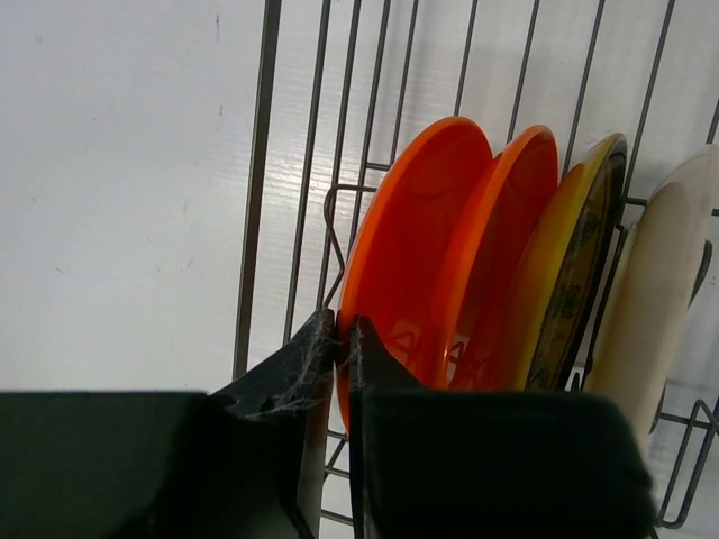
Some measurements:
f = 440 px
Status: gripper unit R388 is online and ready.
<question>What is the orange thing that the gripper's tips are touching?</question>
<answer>An orange plate</answer>
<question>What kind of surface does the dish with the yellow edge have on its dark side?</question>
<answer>A dark, decorative pattern</answer>
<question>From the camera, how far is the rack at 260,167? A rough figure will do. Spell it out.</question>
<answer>Eleven inches.</answer>
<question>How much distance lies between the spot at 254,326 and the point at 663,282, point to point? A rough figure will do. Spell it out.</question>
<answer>Ten inches.</answer>
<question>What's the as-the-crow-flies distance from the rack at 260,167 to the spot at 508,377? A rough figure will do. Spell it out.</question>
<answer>Eight inches.</answer>
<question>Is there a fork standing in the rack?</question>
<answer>No, none is visible</answer>
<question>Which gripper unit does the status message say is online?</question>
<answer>The status message says gripper unit R388 is online.</answer>
